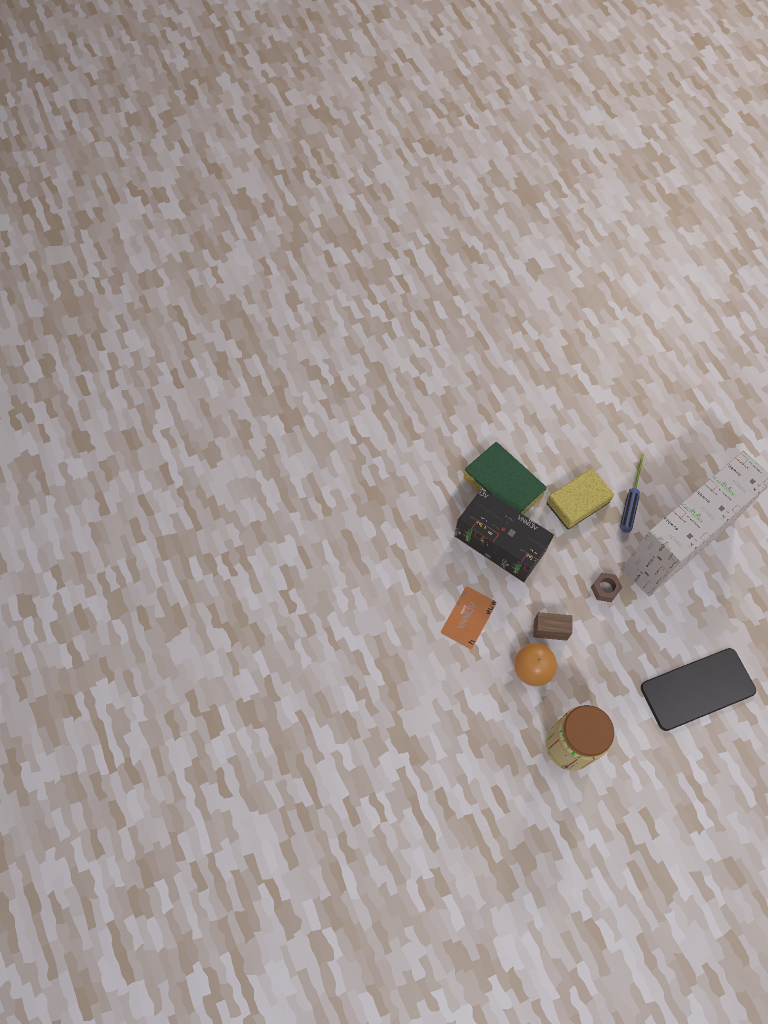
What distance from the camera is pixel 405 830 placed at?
1259 millimetres

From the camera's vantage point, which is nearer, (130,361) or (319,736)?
(319,736)

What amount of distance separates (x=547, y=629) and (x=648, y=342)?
0.573 m

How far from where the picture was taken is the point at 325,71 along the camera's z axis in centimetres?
182.9

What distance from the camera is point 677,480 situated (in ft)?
4.838

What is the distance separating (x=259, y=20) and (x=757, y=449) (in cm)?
132.8

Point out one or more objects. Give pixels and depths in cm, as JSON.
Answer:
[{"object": "phone", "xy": [698, 689], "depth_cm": 133.2}, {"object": "sponge", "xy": [580, 498], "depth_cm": 142.5}]

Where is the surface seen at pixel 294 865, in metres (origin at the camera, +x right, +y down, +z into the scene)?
(-0.122, 0.484, 1.240)

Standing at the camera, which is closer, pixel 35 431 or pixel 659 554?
pixel 659 554

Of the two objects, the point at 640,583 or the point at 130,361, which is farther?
the point at 130,361

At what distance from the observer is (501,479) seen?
56.47 inches

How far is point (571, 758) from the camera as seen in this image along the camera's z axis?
47.69 inches

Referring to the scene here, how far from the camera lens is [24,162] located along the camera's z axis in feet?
5.674

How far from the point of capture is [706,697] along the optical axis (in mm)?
1327

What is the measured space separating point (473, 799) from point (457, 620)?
0.856 feet

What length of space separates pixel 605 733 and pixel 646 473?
0.479 m

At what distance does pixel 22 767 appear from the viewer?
1.289 metres

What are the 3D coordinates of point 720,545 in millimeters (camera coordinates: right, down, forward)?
(531, 53, 1430)
